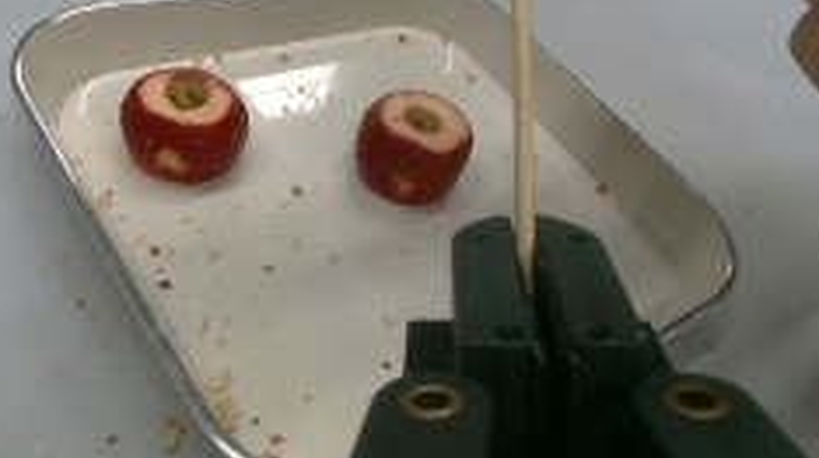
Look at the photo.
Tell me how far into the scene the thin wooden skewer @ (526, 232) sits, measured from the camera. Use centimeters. 9.4cm
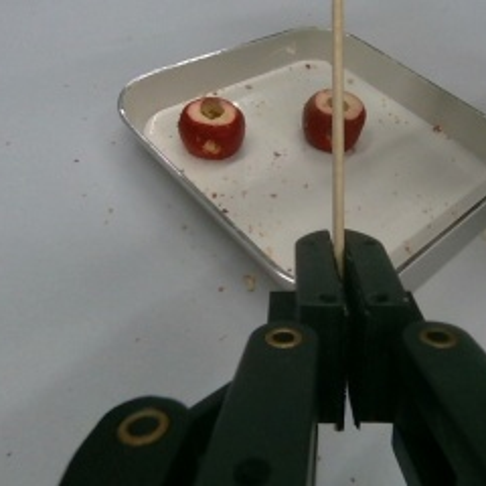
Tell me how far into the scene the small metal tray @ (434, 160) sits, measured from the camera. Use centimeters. 22.0cm
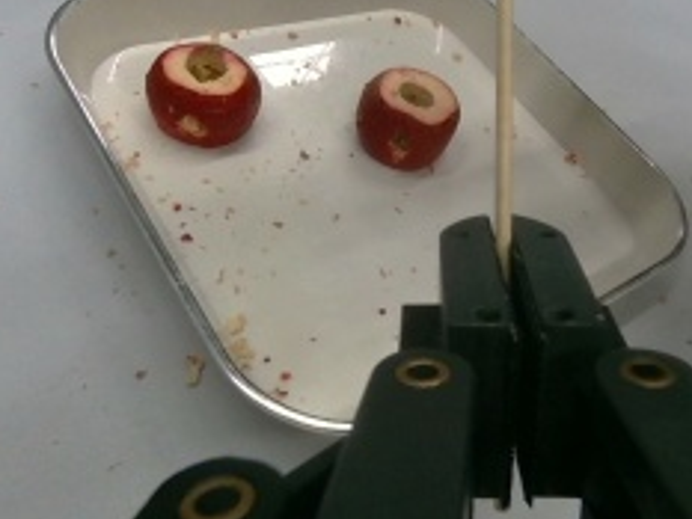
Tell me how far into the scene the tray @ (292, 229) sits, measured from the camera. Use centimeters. 16.8cm
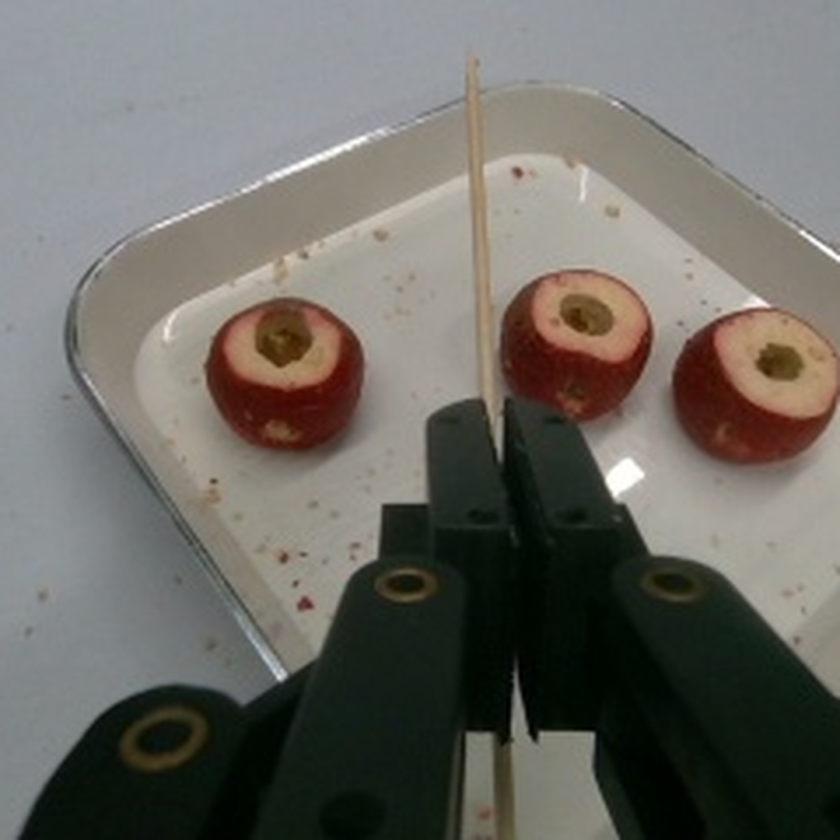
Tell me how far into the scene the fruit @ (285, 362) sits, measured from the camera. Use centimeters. 14.5cm
